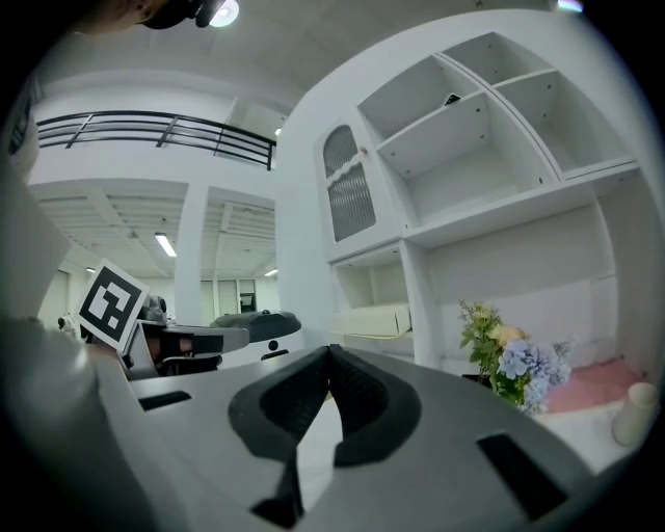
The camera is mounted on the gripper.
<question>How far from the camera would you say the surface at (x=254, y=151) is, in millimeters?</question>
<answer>1830 millimeters</answer>
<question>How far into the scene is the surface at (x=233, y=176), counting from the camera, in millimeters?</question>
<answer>1420 millimeters</answer>
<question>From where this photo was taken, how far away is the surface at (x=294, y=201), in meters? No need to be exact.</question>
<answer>1.36 meters</answer>
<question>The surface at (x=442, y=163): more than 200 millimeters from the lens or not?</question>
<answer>Yes</answer>
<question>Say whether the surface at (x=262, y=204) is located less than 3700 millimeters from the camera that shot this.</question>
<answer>Yes</answer>
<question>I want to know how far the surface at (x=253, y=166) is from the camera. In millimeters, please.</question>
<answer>1593 millimeters</answer>
